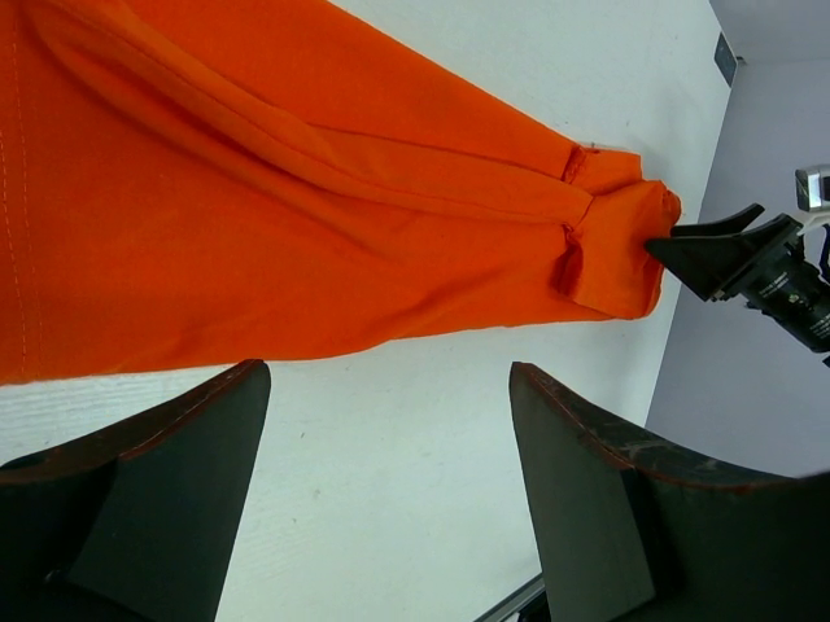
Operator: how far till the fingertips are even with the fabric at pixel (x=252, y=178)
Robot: Still 0.106 metres.
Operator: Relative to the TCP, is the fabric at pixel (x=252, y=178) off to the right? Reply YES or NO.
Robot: NO.
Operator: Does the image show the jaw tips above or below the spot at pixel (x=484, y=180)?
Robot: The jaw tips appear below the spot at pixel (x=484, y=180) in the image.
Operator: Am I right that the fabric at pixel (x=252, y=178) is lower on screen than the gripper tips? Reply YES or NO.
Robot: NO.
